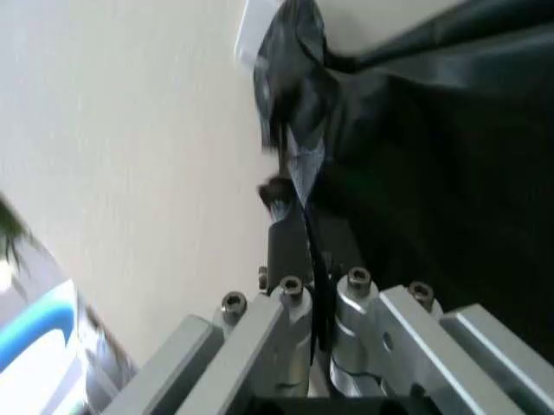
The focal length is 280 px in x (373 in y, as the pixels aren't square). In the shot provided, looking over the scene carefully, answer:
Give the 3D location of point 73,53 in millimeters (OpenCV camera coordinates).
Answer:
(-257, -150, 352)

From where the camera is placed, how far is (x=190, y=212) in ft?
1.149

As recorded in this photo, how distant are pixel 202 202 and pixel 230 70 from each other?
0.127 meters

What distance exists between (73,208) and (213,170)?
343 millimetres

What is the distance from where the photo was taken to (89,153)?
41.5 centimetres

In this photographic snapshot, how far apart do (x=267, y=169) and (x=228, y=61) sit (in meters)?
0.081

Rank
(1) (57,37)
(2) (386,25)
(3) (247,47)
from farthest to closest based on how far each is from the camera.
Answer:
(1) (57,37)
(3) (247,47)
(2) (386,25)

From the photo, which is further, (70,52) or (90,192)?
(90,192)

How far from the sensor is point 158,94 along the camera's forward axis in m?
0.312

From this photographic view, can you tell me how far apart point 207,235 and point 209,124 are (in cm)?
10.7

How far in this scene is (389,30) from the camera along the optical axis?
0.603ft

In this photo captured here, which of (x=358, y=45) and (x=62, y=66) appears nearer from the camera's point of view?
(x=358, y=45)

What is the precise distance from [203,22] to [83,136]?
0.884 feet

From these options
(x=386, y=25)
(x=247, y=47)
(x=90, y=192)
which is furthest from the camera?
(x=90, y=192)

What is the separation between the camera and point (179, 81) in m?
0.291

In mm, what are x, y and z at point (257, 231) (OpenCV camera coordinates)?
(-18, 17, 299)

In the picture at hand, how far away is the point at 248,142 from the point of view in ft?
0.883

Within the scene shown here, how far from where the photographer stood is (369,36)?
0.629ft

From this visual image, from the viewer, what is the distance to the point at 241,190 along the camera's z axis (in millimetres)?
294

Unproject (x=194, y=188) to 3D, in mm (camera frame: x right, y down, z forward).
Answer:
(-95, -19, 332)

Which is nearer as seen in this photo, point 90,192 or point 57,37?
point 57,37

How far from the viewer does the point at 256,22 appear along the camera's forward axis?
223 millimetres

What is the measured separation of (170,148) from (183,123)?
3.9 cm
